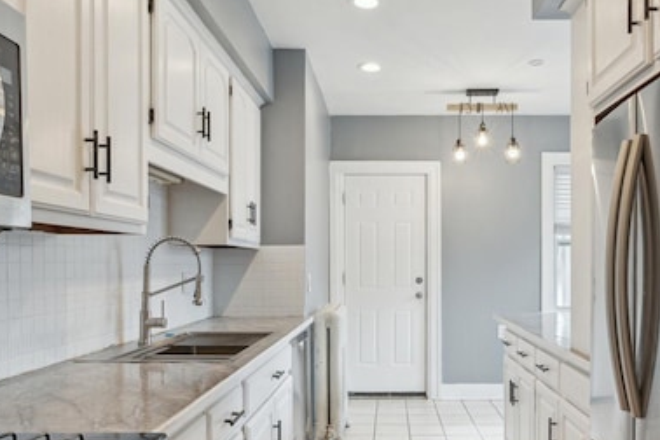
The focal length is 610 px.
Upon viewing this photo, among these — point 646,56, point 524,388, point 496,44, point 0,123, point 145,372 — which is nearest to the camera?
point 0,123

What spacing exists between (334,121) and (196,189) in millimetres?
2738

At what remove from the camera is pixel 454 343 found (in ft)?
17.8

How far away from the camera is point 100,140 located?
1786mm

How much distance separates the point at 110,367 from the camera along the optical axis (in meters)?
1.98

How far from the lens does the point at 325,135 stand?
5.26 meters

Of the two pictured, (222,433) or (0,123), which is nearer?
(0,123)

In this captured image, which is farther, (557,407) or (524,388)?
(524,388)

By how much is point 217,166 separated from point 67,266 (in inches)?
38.5

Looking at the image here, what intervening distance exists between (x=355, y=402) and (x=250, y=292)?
6.49 feet

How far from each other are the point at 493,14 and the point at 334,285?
2.84 meters

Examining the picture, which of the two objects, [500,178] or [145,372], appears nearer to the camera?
[145,372]

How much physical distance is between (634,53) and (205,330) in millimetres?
2303

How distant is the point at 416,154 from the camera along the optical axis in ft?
18.3

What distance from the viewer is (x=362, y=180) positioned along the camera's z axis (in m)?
5.64

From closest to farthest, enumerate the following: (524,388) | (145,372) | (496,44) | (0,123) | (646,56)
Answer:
(0,123), (646,56), (145,372), (524,388), (496,44)

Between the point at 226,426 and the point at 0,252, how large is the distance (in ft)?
2.61

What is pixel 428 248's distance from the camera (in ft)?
18.0

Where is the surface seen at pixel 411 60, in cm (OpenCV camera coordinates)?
(56, -108, 419)

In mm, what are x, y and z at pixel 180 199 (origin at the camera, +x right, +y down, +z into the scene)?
(-743, -93, 3187)

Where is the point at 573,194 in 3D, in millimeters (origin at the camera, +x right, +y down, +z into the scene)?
(995, -104, 2400)

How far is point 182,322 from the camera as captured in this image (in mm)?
3235

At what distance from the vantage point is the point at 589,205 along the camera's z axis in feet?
7.31
